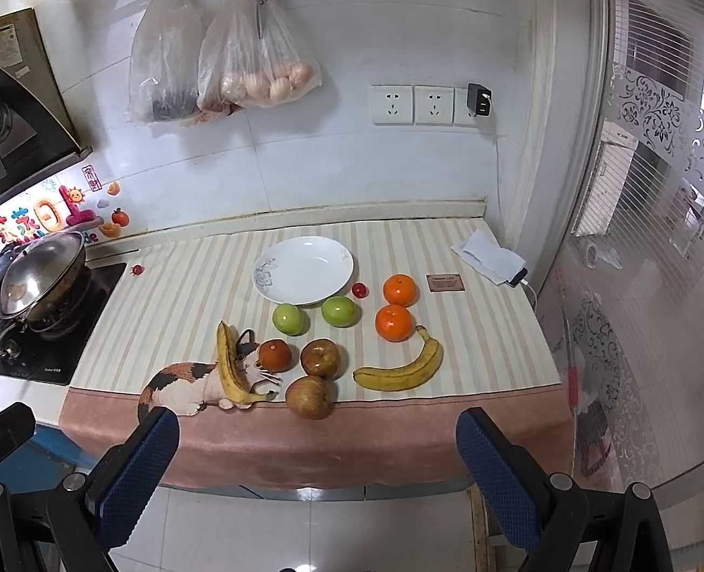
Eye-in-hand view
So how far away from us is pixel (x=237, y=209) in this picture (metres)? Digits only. 0.818
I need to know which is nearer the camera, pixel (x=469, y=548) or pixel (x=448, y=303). pixel (x=448, y=303)
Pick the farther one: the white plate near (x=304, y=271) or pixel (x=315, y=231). pixel (x=315, y=231)
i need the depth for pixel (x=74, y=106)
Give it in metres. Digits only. 0.520
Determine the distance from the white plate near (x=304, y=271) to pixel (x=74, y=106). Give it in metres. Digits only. 0.730
